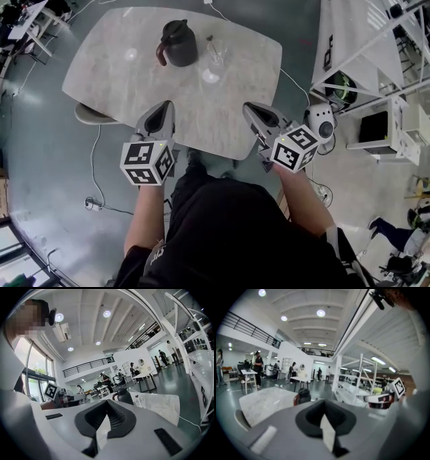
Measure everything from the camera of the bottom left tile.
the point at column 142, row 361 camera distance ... 317.3 centimetres.
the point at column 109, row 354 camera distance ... 697.5 centimetres.
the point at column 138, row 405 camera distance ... 32.9 centimetres.
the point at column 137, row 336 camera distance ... 585.7 centimetres.
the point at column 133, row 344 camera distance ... 481.5 centimetres.
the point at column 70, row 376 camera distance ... 428.7 centimetres.
